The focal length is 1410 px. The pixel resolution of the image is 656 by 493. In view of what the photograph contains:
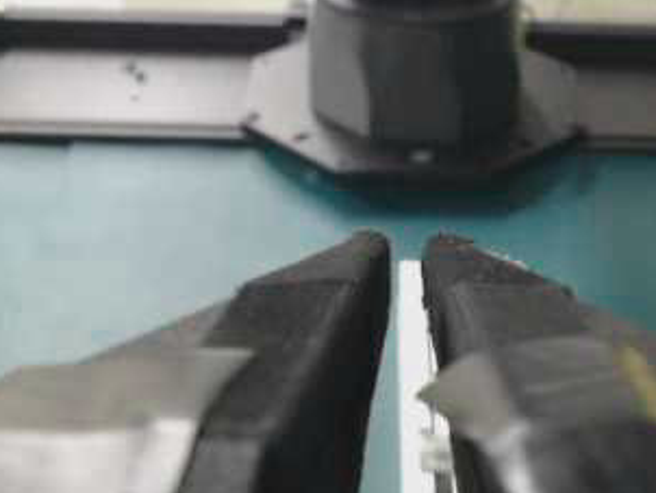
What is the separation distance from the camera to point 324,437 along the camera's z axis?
0.407ft

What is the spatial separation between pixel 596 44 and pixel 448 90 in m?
0.21

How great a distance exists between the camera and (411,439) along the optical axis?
559 mm

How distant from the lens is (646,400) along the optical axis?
0.10 m

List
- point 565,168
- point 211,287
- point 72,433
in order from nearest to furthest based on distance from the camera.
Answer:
point 72,433, point 211,287, point 565,168

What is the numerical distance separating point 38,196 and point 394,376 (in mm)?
248

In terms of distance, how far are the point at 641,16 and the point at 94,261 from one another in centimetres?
50.1

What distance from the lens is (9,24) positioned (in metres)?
0.91

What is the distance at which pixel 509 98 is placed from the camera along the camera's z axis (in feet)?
2.50

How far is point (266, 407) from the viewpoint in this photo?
99 millimetres

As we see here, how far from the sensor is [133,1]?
1.04m

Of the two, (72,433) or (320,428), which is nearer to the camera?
(72,433)

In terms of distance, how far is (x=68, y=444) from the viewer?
0.09 meters

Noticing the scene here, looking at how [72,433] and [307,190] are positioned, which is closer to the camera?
[72,433]

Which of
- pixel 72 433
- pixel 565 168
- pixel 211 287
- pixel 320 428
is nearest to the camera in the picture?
pixel 72 433

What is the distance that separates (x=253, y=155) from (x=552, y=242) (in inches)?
7.18

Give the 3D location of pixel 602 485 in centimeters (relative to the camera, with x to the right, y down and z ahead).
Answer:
(1.6, 1.4, 8.3)

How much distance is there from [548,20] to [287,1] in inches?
7.44

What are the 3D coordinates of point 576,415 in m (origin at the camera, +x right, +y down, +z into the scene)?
(0.017, 0.011, 0.094)

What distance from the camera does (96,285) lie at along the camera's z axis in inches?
27.14

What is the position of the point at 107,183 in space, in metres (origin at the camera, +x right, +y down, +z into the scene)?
(-0.119, -0.034, 0.772)

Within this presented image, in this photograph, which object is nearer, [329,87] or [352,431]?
[352,431]

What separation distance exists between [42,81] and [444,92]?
0.27 metres
